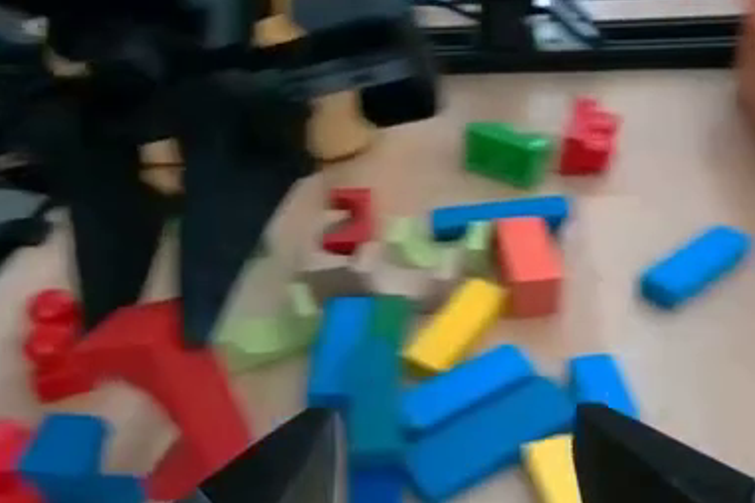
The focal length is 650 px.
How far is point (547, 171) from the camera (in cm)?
49.1
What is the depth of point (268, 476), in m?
0.08
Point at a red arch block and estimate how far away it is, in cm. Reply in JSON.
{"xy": [133, 351], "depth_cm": 18.4}
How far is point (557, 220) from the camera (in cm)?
41.3
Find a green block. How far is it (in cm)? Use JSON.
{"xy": [508, 153], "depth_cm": 47.1}
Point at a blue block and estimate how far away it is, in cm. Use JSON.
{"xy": [700, 262], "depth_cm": 38.3}
